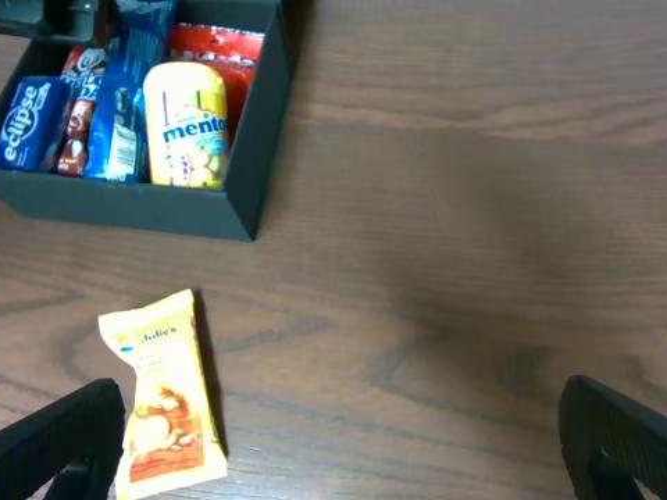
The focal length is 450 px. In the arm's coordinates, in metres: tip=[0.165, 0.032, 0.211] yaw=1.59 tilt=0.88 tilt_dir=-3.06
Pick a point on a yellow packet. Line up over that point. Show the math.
Yellow packet: at (174, 457)
Where the gripper would land: (359, 447)
Gap right in the picture ≈ -0.114 m
Gap up in the picture ≈ -0.008 m
Picture right, in the arm's axes = (cos(yaw), sin(yaw)) = (cos(1.59), sin(1.59)) = (-0.019, 1.000)
Picture up, in the arm's axes = (-sin(yaw), cos(yaw)) = (-1.000, -0.019)
Move = gap right × picture right + gap up × picture up = -0.114 × (-0.019, 1.000) + (-0.008) × (-1.000, -0.019) = (0.010, -0.114) m
Goal = tip + move = (0.165, 0.032) + (0.010, -0.114) = (0.175, -0.082) m
Length of the move = √(0.010² + (-0.114)²) = 0.114 m
Lined up to begin with (within 0.02 m)? 0.114 ≥ 0.02, so no
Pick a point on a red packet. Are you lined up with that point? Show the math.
Red packet: at (223, 47)
Where the gripper would land: (359, 447)
Gap right in the picture ≈ -0.110 m
Gap up in the picture ≈ 0.308 m
Picture right, in the arm's axes = (cos(yaw), sin(yaw)) = (cos(1.59), sin(1.59)) = (-0.019, 1.000)
Picture up, in the arm's axes = (-sin(yaw), cos(yaw)) = (-1.000, -0.019)
Move = gap right × picture right + gap up × picture up = -0.110 × (-0.019, 1.000) + 0.308 × (-1.000, -0.019) = (-0.306, -0.116) m
Goal = tip + move = (0.165, 0.032) + (-0.306, -0.116) = (-0.141, -0.084) m
Length of the move = √((-0.306)² + (-0.116)²) = 0.327 m
Lined up (within 0.02 m)? 0.327 ≥ 0.02, so no
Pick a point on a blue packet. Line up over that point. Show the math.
Blue packet: at (35, 124)
Where the gripper would land: (359, 447)
Gap right in the picture ≈ -0.232 m
Gap up in the picture ≈ 0.211 m
Picture right, in the arm's axes = (cos(yaw), sin(yaw)) = (cos(1.59), sin(1.59)) = (-0.019, 1.000)
Picture up, in the arm's axes = (-sin(yaw), cos(yaw)) = (-1.000, -0.019)
Move = gap right × picture right + gap up × picture up = -0.232 × (-0.019, 1.000) + 0.211 × (-1.000, -0.019) = (-0.207, -0.236) m
Goal = tip + move = (0.165, 0.032) + (-0.207, -0.236) = (-0.042, -0.204) m
Length of the move = √((-0.207)² + (-0.236)²) = 0.314 m
Lined up to begin with (within 0.02 m)? 0.314 ≥ 0.02, so no
